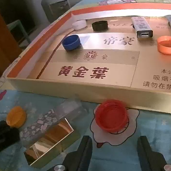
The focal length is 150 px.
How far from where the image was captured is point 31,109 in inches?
7.61

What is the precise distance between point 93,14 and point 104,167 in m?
0.312

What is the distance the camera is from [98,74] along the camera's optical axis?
18.9 centimetres

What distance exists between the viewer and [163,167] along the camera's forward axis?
0.065 metres

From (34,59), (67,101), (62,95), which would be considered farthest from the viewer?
(34,59)

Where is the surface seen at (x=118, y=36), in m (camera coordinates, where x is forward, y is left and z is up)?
(0.230, -0.050, 0.081)

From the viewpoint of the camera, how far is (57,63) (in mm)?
237

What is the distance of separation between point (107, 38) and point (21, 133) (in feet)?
0.613

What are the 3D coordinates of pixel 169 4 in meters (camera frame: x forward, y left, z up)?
(0.224, -0.150, 0.164)

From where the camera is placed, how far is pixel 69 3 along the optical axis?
1.738m

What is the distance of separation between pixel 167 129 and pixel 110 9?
275mm

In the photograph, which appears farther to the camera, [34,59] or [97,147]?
[34,59]

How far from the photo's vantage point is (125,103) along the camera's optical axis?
139 millimetres

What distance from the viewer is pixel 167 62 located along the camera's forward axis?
0.539ft

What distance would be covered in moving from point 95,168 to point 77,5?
52.9 cm

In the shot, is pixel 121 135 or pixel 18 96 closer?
pixel 121 135

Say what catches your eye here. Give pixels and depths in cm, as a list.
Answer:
- red cap [111, 115]: 13.9 cm
- white cap [79, 24]: 29.5 cm
- blue cap [71, 42]: 24.3 cm
- shallow gold tray [167, 105]: 11.4 cm
- black cap [100, 25]: 25.9 cm
- orange cap [168, 45]: 17.4 cm

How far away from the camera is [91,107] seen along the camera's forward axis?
16.0 centimetres
